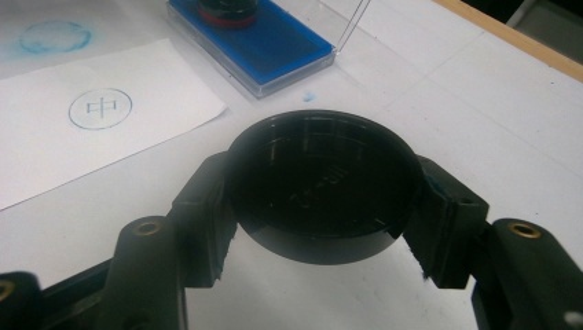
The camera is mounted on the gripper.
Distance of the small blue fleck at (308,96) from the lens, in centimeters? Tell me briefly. Looking through the camera, the small blue fleck at (308,96) is about 24.1cm away.
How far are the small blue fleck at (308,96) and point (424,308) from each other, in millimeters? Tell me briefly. The estimated distance from point (424,308) to the small blue fleck at (308,96) is 166mm.
